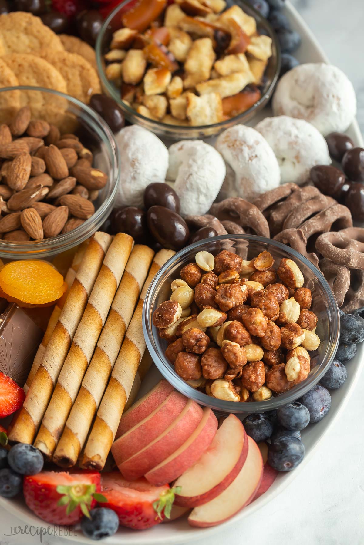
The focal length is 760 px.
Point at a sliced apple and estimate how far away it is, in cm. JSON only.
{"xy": [232, 493], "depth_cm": 36.7}
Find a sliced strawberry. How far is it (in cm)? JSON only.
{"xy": [136, 500], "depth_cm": 36.1}
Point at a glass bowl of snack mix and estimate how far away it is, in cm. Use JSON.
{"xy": [241, 322], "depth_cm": 39.1}
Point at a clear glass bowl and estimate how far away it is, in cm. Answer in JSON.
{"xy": [247, 253], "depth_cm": 43.3}
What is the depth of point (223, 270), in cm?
40.9
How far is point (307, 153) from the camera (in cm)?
46.4
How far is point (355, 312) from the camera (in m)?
0.424
